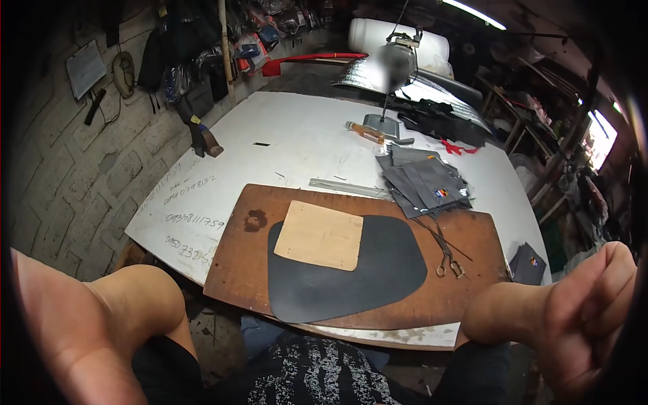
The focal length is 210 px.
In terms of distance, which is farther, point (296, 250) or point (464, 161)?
point (464, 161)

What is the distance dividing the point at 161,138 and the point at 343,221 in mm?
1480

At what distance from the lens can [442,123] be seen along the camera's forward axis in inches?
36.17

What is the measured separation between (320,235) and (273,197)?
0.204m

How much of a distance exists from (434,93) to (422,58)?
100.7cm

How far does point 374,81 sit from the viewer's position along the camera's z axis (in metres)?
1.259

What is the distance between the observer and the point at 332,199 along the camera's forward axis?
2.141 ft

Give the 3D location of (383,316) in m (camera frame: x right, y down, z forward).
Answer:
(0.136, 0.264, 0.437)

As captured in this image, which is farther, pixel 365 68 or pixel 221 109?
pixel 221 109

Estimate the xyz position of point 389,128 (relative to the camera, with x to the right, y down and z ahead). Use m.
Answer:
(0.306, -0.385, 0.948)

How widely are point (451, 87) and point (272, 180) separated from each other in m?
1.543

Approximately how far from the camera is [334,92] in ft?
3.975

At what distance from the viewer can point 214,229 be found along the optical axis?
58.1 centimetres

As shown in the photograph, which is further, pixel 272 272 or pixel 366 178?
pixel 366 178

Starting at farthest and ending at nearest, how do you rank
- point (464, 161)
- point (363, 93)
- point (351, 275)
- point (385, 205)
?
point (363, 93) → point (464, 161) → point (385, 205) → point (351, 275)

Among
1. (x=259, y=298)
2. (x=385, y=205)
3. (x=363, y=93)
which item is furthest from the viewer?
(x=363, y=93)

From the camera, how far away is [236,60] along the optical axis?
120.3 cm

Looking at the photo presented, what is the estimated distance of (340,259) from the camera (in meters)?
0.521

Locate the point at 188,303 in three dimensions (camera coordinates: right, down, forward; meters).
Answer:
(-0.851, 0.598, 0.965)

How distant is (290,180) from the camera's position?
0.721 m

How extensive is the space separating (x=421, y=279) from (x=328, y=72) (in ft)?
5.483

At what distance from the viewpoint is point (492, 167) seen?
0.856 metres

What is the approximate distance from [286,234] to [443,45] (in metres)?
2.370
